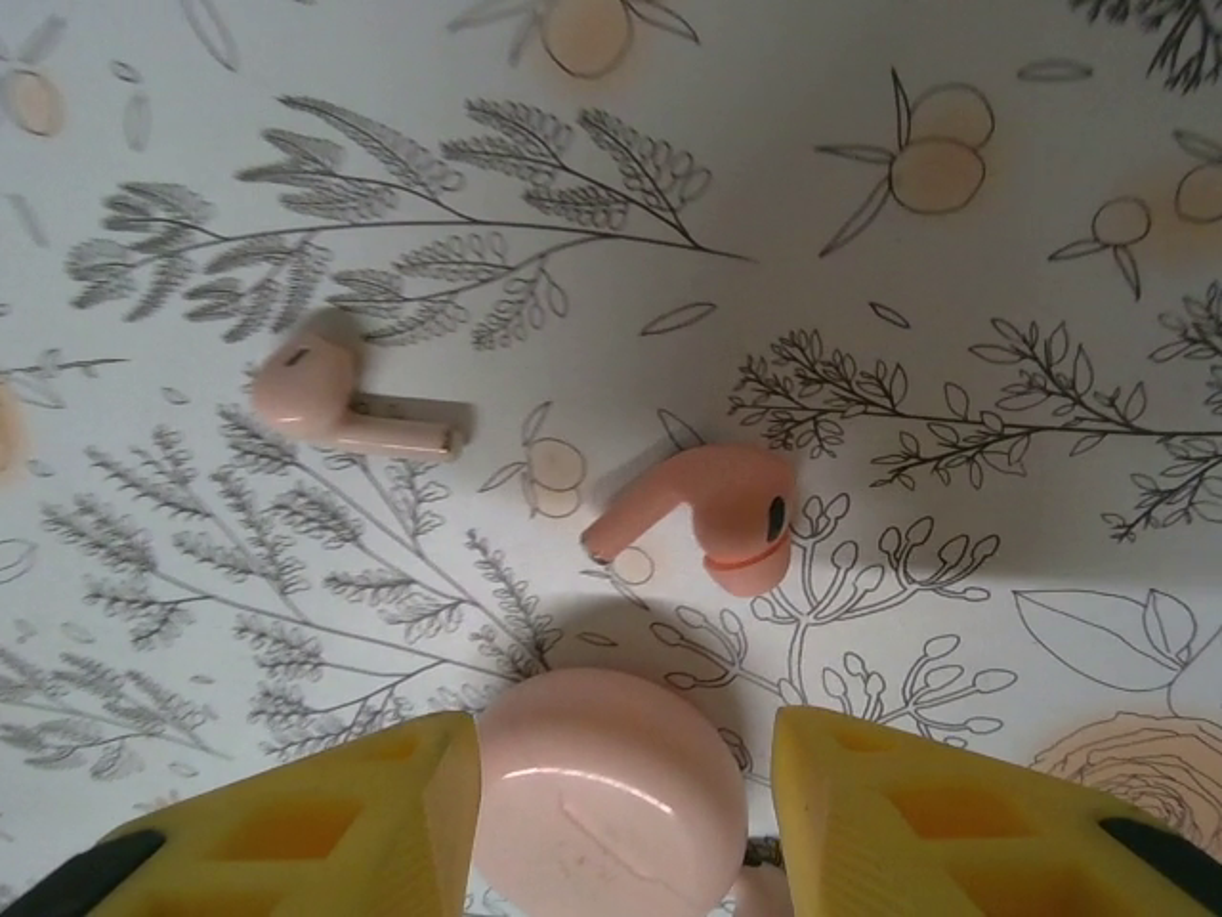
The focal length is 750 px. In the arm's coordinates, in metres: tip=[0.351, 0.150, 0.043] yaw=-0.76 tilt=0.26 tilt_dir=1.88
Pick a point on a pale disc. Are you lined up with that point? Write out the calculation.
Pale disc: pixel (604, 805)
Going straight down, the gripper lands at: (666, 618)
Offset right in the image ≈ -0.006 m
Offset up in the image ≈ -0.021 m
Image right, in the arm's axes = (cos(yaw), sin(yaw)) = (cos(-0.76), sin(-0.76)) = (0.725, -0.689)
Image up, in the arm's axes = (-sin(yaw), cos(yaw)) = (0.689, 0.725)
Move = offset right × image right + offset up × image up = -0.006 × (0.725, -0.689) + (-0.021) × (0.689, 0.725) = (-0.019, -0.011) m
New position = tip + move = (0.351, 0.150) + (-0.019, -0.011) = (0.332, 0.139) m
Distance to move = √((-0.019)² + (-0.011)²) = 0.022 m
Lined up (within 0.02 m)? 0.022 ≥ 0.02, so no
